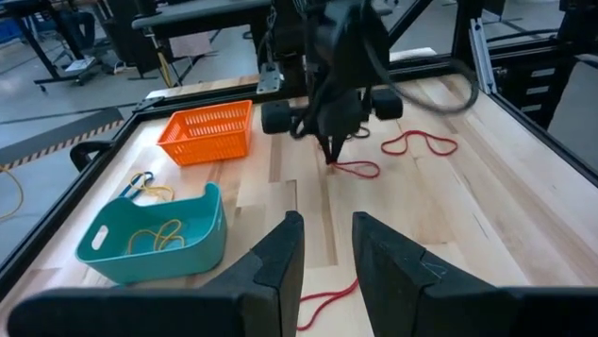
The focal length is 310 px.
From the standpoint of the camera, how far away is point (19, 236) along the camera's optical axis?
1750 mm

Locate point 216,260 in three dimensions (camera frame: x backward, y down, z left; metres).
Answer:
(-0.346, 0.104, 0.094)

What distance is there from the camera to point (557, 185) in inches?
14.58

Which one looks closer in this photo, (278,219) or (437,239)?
(437,239)

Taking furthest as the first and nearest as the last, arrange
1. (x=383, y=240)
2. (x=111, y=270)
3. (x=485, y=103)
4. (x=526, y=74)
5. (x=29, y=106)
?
(x=29, y=106), (x=526, y=74), (x=485, y=103), (x=111, y=270), (x=383, y=240)

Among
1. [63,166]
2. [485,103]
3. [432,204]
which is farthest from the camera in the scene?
[63,166]

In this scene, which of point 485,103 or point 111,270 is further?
point 485,103

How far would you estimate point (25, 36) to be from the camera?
3.457 metres

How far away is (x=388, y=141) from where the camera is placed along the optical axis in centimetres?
49.8

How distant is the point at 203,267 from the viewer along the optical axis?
0.338 m

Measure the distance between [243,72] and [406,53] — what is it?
8.904 feet

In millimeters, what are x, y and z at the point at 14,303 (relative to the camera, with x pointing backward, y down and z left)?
(-356, 158, 334)

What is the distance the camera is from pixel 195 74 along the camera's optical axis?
11.171ft

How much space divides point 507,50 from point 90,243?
32.57 inches

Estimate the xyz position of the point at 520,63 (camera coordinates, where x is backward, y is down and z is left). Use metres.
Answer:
(-0.634, -0.220, -0.464)

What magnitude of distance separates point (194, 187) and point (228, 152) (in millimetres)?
80

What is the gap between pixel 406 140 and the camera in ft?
1.616

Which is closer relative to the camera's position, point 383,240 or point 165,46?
point 383,240

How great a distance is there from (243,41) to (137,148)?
3939 millimetres

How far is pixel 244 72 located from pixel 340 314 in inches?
126.20

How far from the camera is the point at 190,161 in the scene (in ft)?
1.715

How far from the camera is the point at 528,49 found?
639 mm

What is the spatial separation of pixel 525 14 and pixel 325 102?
14.394 feet
